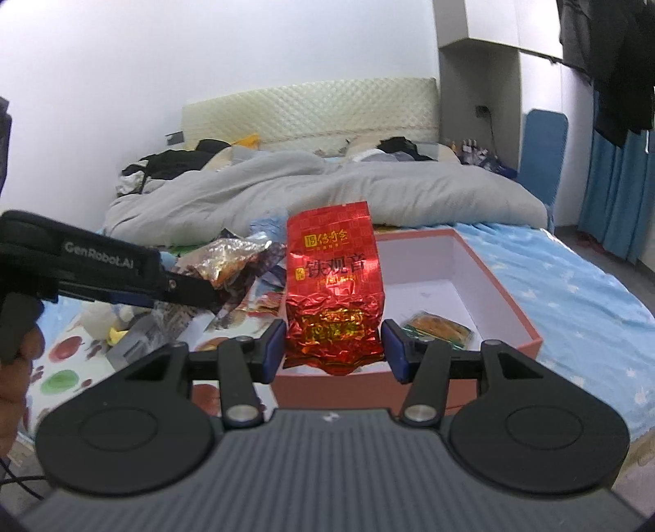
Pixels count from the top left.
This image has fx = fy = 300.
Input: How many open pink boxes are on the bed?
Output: Just one
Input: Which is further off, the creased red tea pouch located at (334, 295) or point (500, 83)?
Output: point (500, 83)
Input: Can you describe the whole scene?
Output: A black gripper is holding a shiny packet in front of a bed. On the bed are an open box, a pile of crumpled wrappers, a grey quilt and a light blue sheet with a star pattern. Behind it are a cream padded headboard, white cabinets and some dark clothes hanging by a blue curtain.
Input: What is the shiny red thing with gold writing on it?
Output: It is a sealed foil packet with Chinese characters printed on it.
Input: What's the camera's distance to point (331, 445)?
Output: 4.7 centimetres
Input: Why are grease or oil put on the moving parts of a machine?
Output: They reduce friction, so the parts move smoothly and wear out more slowly.
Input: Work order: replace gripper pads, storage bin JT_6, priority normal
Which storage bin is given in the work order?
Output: JT_6
